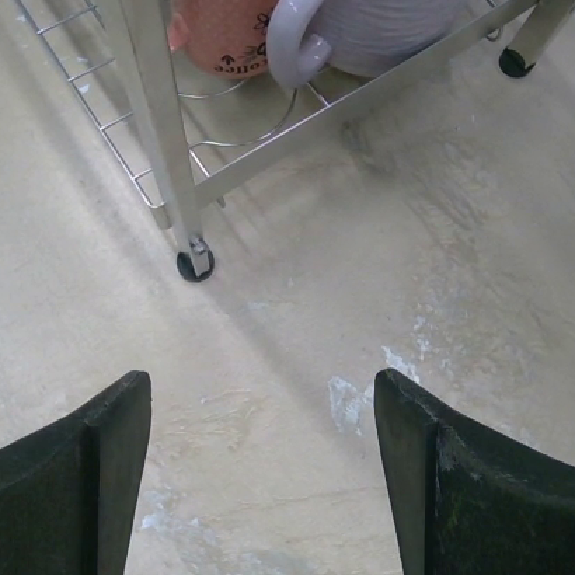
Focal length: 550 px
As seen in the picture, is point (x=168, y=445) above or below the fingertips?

Point (x=168, y=445) appears below the fingertips in the picture.

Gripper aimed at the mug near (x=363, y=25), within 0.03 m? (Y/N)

N

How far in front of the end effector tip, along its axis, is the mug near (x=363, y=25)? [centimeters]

20.7 cm along the approach axis.

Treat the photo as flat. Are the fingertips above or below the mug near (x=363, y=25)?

In the photo, the fingertips are below the mug near (x=363, y=25).

